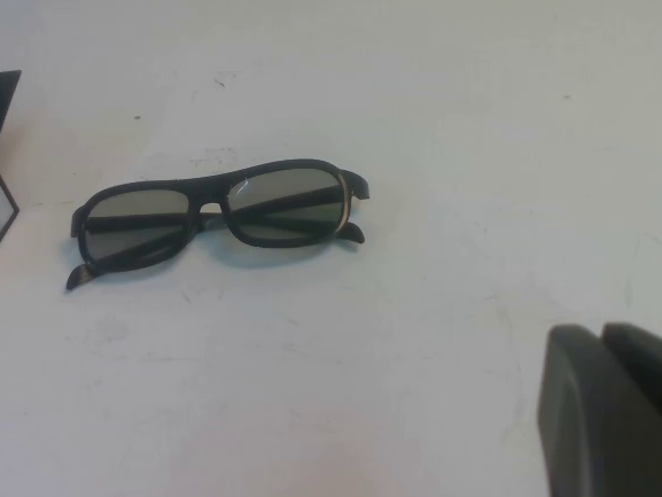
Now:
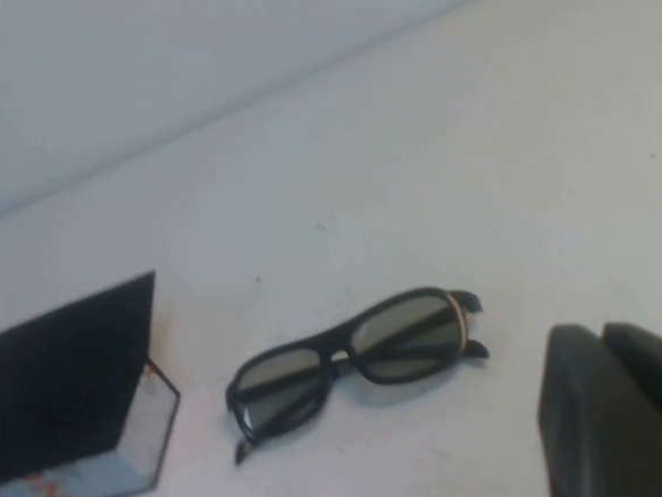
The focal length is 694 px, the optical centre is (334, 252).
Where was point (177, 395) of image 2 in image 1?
[15, 210]
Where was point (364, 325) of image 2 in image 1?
[246, 181]
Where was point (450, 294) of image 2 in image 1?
[341, 174]
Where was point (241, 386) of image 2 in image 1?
[93, 214]
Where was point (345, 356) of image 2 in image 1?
[217, 210]
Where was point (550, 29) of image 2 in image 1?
out of view
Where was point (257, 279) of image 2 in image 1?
[134, 116]
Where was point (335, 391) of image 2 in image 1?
[196, 242]
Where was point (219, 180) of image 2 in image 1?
[114, 7]
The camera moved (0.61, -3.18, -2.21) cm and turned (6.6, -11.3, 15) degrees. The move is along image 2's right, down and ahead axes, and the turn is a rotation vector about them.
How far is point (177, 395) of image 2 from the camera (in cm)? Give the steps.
Match in image 1: (15, 210)
Lens distortion: small
Corrected for the turn = (15, 210) rotated by (-6.6, 11.3, -15) degrees = (176, 351)
Parallax in y = 351 - 395 = -44 px
Pixels from centre = 351 - 252 = 99 px
Depth = (focal length * move down - pixels from centre * move ahead) / parallax = (694 * (-3.18) - 99 * (-2.21)) / (-44) = (-2206.92 - (-218.79)) / (-44) = -1988.13 / (-44) = 45.2 cm
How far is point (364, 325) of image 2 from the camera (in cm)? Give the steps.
Match in image 1: (246, 181)
Lens distortion: small
Corrected for the turn = (246, 181) rotated by (-6.6, 11.3, -15) degrees = (377, 268)
Parallax in y = 268 - 325 = -57 px
Pixels from centre = 268 - 252 = 16 px
Depth = (focal length * move down - pixels from centre * move ahead) / parallax = (694 * (-3.18) - 16 * (-2.21)) / (-57) = (-2206.92 - (-35.36)) / (-57) = -2171.56 / (-57) = 38.1 cm
